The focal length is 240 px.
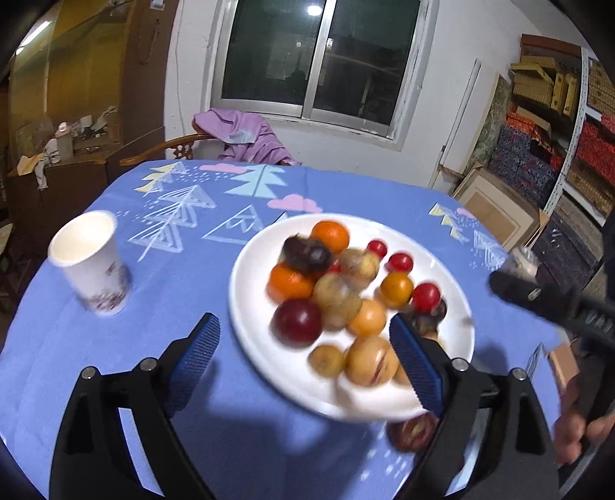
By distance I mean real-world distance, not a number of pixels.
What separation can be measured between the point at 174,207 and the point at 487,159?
5.963ft

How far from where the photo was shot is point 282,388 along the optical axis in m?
0.135

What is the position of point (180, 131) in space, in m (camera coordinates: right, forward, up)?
(-0.702, 1.083, 0.692)

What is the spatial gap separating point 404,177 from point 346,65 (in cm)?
78.6

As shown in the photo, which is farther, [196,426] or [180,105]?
[180,105]

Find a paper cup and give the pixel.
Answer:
[90, 262]

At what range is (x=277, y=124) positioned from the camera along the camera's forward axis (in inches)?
45.37

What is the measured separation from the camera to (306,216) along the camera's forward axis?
299 mm

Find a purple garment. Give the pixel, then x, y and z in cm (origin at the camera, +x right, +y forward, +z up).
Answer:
(248, 137), at (-23.1, 87.8, 48.2)

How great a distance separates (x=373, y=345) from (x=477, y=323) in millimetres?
212

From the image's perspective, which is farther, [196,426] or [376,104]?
[376,104]

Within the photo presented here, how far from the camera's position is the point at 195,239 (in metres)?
0.282

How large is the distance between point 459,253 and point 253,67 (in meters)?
1.372

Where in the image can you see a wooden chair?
(165,148)

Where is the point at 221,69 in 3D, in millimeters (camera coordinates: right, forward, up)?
(-465, 979, 1047)

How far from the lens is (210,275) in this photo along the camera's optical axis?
0.243 meters

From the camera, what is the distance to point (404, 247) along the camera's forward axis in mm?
304

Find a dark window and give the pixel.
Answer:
(318, 57)

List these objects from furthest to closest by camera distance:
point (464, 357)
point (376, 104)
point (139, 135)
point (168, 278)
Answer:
point (376, 104) > point (139, 135) > point (168, 278) > point (464, 357)

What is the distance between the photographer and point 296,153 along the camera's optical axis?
4.081 ft

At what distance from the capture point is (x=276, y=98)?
1.157 metres
